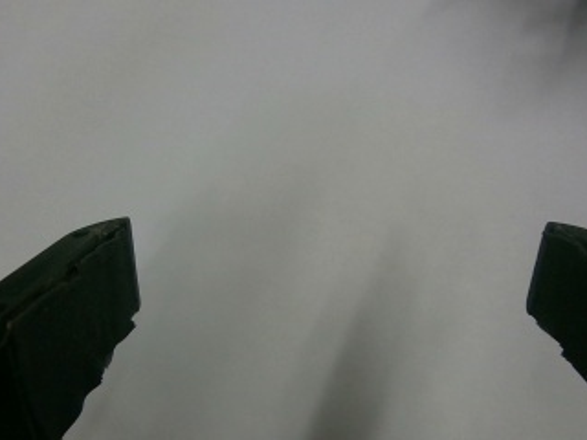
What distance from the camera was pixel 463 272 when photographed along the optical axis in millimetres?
180

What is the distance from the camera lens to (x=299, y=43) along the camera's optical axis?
0.253 m

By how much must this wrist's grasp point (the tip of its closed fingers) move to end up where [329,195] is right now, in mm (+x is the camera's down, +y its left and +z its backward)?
(-20, -8, -87)

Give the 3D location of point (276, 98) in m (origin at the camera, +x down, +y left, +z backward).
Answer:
(-0.071, 0.010, -0.231)

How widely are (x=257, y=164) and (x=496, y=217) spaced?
122 millimetres

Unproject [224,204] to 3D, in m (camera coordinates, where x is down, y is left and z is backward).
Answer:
(-0.008, 0.034, -0.199)

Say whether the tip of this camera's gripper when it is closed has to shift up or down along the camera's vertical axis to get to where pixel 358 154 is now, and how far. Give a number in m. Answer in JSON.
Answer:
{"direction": "up", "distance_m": 0.042}

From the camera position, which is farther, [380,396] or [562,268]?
[380,396]

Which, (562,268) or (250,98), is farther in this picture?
(250,98)

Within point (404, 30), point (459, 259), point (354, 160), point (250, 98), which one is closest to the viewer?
point (459, 259)

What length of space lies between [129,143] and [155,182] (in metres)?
0.032

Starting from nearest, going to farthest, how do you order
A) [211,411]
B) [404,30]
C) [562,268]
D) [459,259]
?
1. [562,268]
2. [211,411]
3. [459,259]
4. [404,30]

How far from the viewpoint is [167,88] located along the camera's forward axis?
0.237 metres

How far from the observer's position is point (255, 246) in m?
0.188

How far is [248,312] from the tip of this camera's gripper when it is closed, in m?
0.074

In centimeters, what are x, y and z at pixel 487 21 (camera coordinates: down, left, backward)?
(-13.0, -12.7, -25.8)

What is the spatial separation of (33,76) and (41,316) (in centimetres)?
24.4

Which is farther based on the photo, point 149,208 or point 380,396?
point 149,208

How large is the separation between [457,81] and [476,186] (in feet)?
0.241

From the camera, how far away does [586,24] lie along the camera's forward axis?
0.253 metres

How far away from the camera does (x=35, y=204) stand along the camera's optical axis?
0.662 feet

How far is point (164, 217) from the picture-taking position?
19.7 centimetres

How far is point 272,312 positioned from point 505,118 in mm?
167

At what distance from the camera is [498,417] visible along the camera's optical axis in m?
0.152

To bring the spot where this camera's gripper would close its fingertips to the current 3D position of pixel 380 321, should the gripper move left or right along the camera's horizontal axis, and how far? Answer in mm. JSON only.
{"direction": "right", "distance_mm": 27}

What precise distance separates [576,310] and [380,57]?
0.205 m

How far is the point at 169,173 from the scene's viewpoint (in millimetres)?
209
